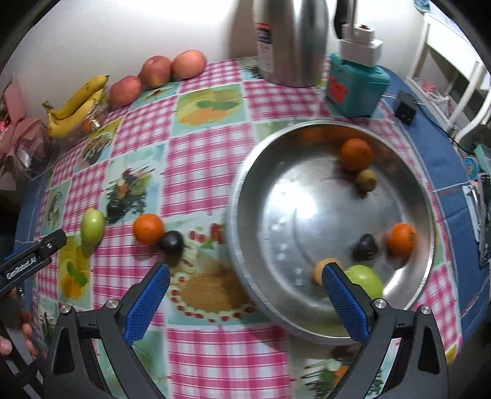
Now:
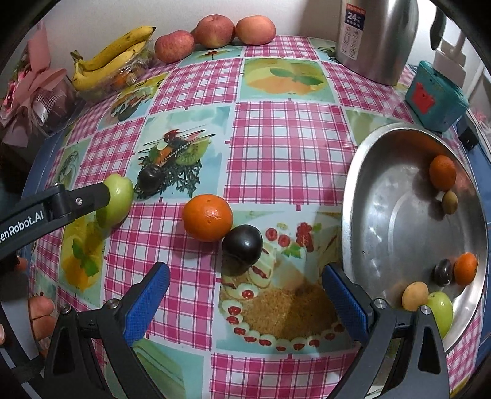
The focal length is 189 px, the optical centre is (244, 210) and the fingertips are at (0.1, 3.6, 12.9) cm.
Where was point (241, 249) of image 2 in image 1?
[168, 247]
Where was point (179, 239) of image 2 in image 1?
[136, 247]
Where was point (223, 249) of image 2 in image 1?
[159, 248]
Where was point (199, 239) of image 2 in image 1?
[143, 243]
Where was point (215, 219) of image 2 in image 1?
[149, 229]
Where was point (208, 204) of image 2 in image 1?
[145, 220]
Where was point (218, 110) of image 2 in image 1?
[157, 148]
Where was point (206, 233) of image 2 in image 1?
[145, 239]
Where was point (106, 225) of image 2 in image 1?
[90, 246]
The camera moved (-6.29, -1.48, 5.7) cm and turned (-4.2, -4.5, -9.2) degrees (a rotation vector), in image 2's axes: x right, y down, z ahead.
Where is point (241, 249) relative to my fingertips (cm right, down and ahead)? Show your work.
Match in image 1: (168, 247)
Lens distortion: too large to triangulate
Depth ≈ 12.2 cm
Right of the camera = (x − centre x) × depth ÷ focal length = (241 − 244) × 12.2 ÷ 189 = -0.2 cm
Down from the camera = (y − centre y) × depth ÷ focal length = (249 − 210) × 12.2 ÷ 189 = 2.5 cm
Offset = (right, down, depth) − fingertips = (-0.2, 2.5, 12.2) − (0.1, 3.6, 12.9) = (-0.3, -1.1, -0.7) cm
Would closing now pinch that exact spot? maybe
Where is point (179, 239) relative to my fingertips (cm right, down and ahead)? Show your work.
Match in image 1: (136, 247)
Lens distortion: too large to triangulate
Depth ≈ 15.2 cm
Right of the camera ≈ -5.6 cm
Down from the camera ≈ 2.4 cm
Offset = (right, down, depth) − fingertips = (-5.6, 2.4, 15.2) − (0.1, 3.6, 12.9) = (-5.7, -1.2, 2.3) cm
Would closing now pinch that exact spot? no
